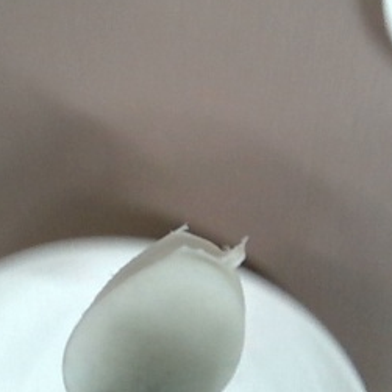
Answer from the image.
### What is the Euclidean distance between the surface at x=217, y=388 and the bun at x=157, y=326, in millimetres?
Best guess: 20 millimetres.

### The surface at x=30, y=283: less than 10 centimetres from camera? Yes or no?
no

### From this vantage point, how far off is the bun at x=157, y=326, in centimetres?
Estimated at 12.6 centimetres.

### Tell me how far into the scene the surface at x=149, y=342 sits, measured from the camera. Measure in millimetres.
126 millimetres from the camera.

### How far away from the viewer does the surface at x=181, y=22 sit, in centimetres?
20.9 centimetres, roughly.

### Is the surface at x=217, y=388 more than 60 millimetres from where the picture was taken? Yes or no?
yes

